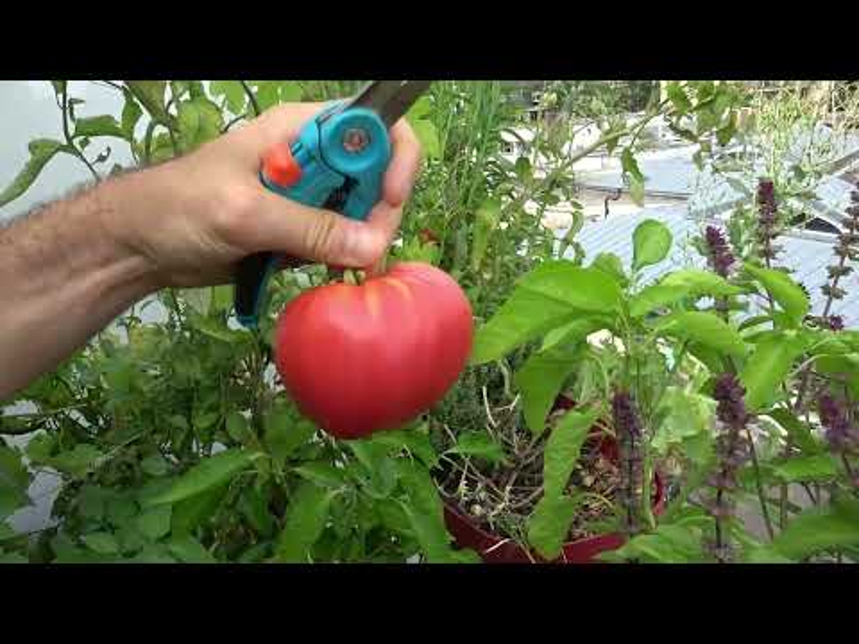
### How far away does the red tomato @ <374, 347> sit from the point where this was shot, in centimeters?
70.1 centimeters

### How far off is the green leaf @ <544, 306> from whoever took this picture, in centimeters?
72.8 centimeters

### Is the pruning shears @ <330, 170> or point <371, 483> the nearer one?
The pruning shears @ <330, 170>

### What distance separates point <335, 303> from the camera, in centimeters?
70.8 centimeters

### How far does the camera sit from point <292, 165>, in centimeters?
70.8 centimeters

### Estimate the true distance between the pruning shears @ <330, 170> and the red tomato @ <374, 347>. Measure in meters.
0.102 meters

